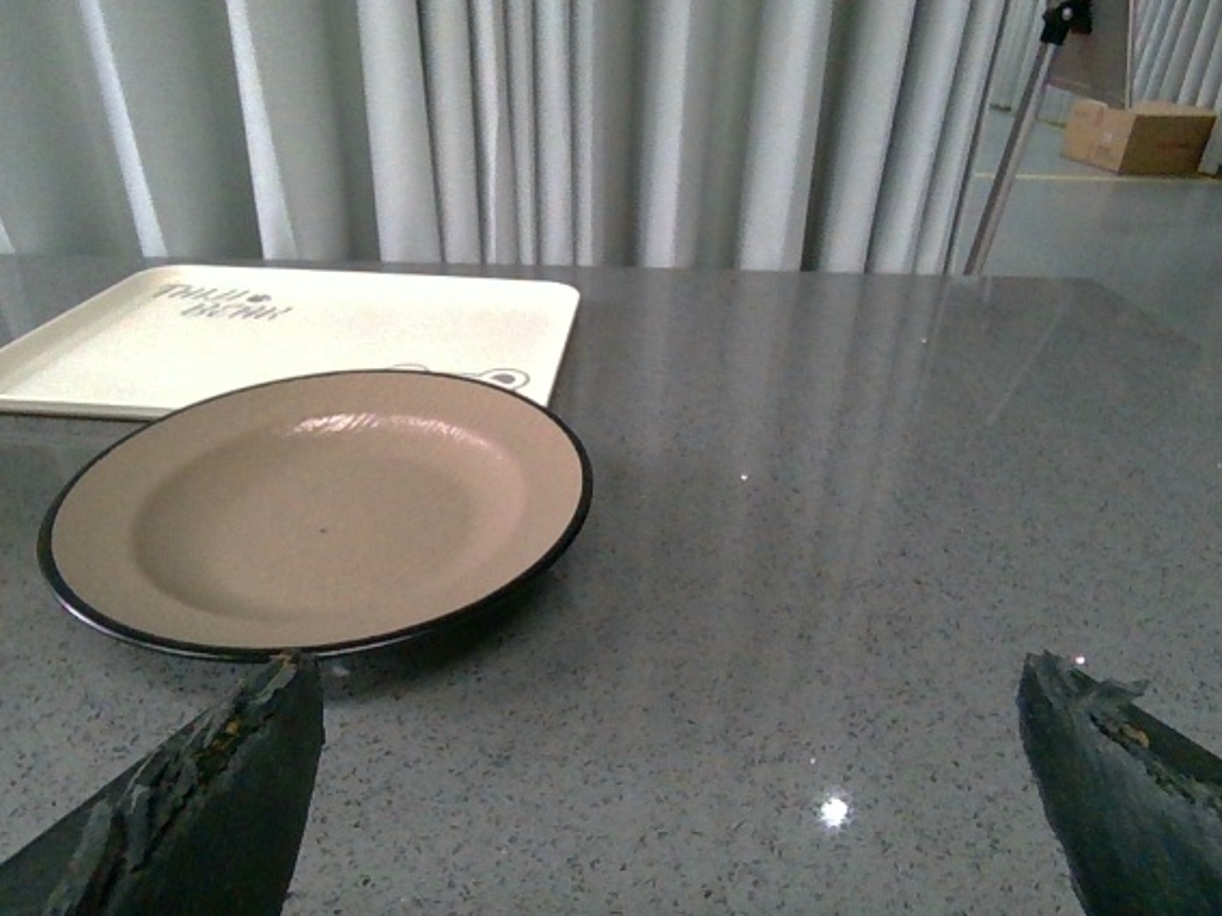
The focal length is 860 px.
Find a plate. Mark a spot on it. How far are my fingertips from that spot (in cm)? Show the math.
Where the fingertips would meet: at (650, 677), depth ≈ 10.0 cm
Plate: at (330, 511), depth ≈ 40.3 cm
Forward = object depth - fingertip depth = 40.3 - 10.0 = 30.3 cm
Right of the fingertips ≈ -12.6 cm
Down from the fingertips ≈ -1.0 cm
Distance = sqrt(forward^2 + right^2 + down^2) = sqrt(30.3^2 + (-12.6)^2 + (-1.0)^2) = 32.8 cm
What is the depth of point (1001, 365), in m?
0.620
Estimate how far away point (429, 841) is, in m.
0.269
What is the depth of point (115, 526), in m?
0.348
